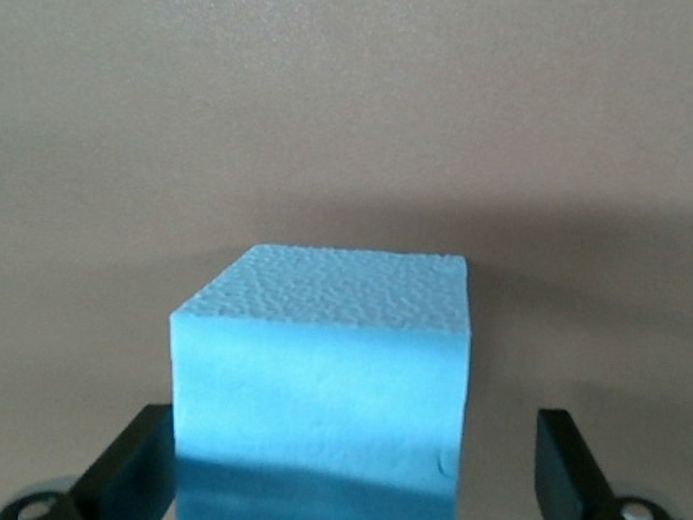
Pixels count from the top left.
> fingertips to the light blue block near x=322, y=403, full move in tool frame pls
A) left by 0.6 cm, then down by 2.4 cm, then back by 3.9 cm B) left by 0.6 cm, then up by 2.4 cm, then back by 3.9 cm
B) left by 0.6 cm, then up by 2.4 cm, then back by 3.9 cm
